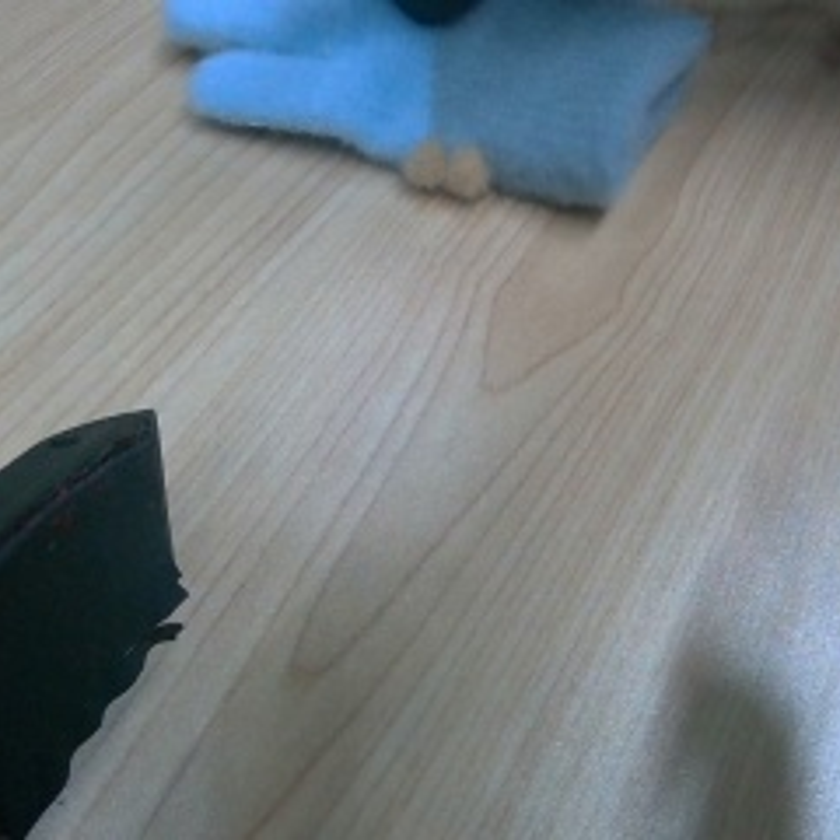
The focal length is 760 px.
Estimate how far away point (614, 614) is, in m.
0.116
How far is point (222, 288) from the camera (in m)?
0.151
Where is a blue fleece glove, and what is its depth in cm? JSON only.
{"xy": [516, 99], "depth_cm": 16.0}
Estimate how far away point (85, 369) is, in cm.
13.9
